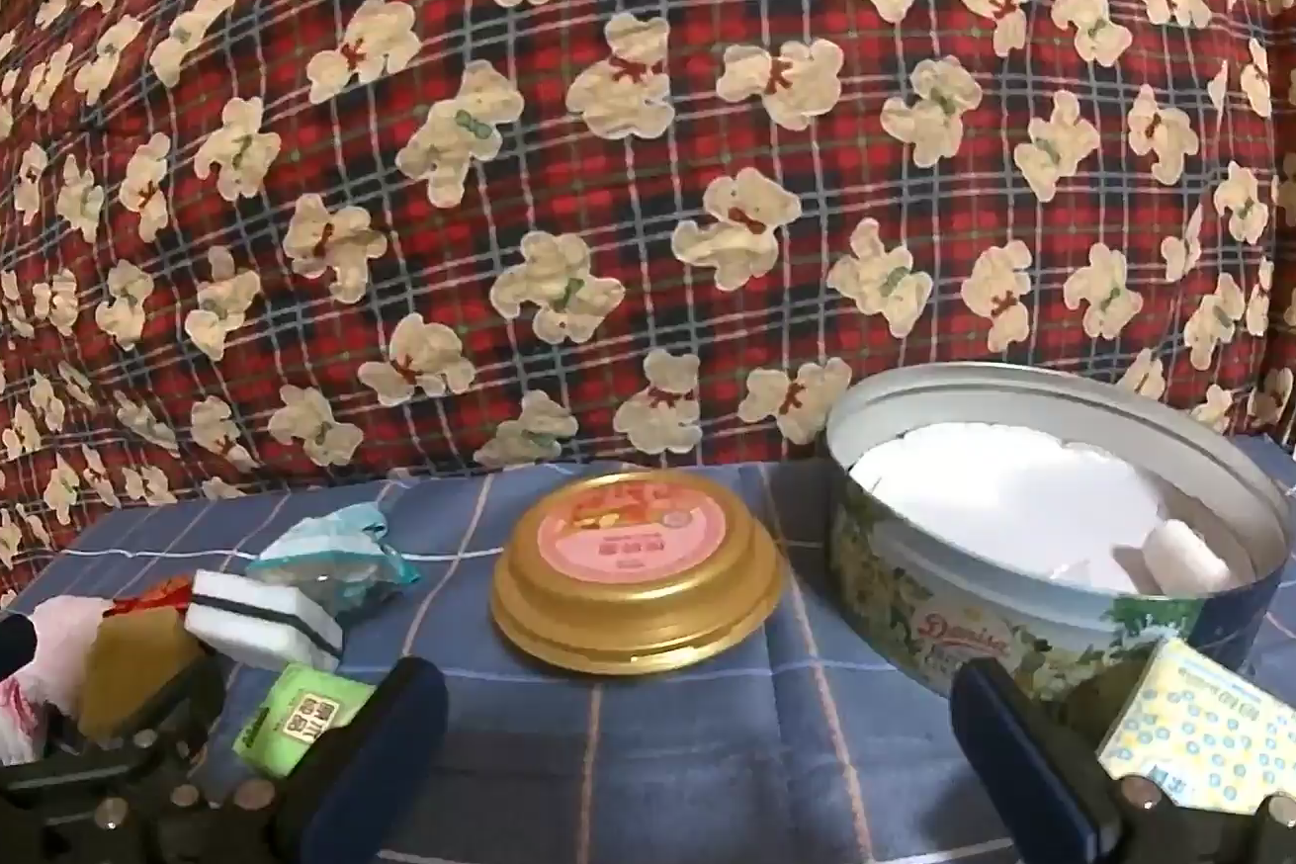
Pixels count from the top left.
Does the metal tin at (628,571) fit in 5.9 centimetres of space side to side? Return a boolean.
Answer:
False
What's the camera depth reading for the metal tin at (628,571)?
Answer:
21.7 centimetres.
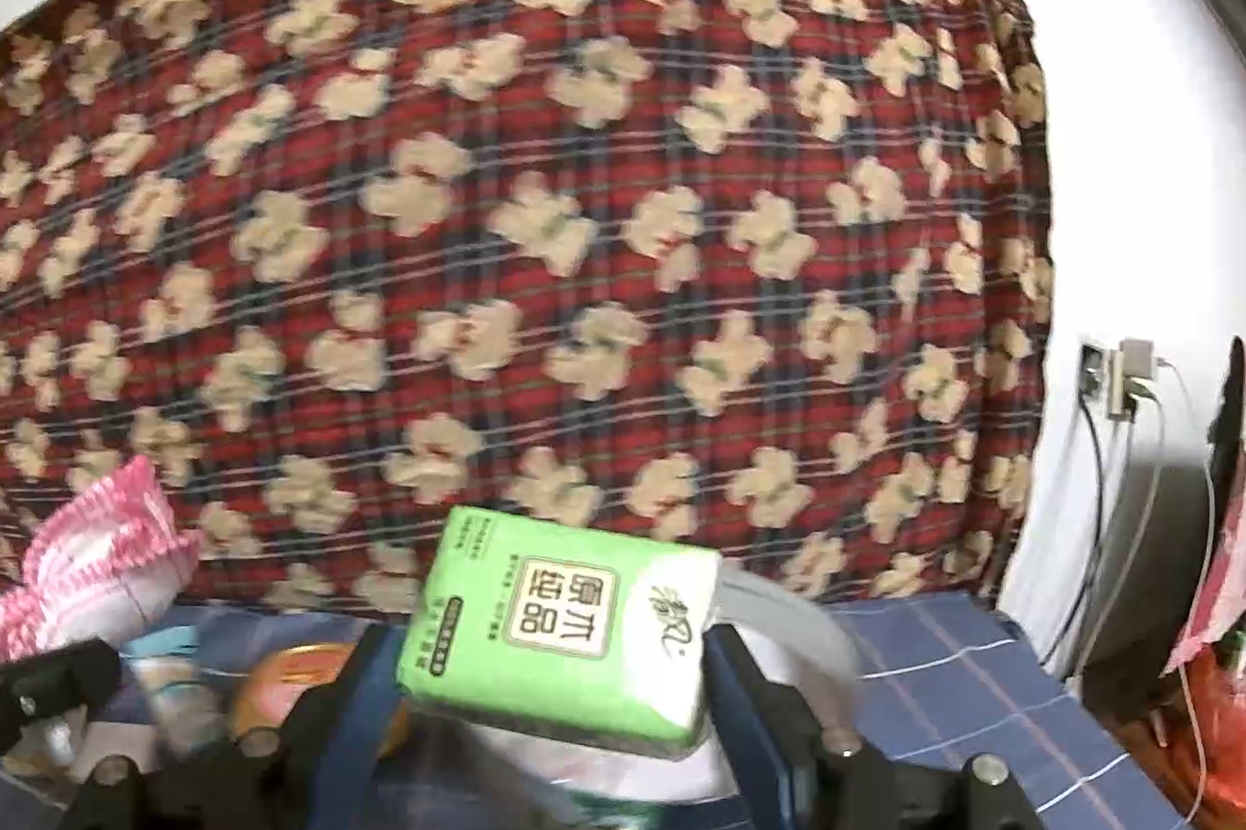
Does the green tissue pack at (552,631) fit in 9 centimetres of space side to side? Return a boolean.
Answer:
True
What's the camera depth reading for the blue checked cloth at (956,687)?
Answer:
34.4 centimetres.
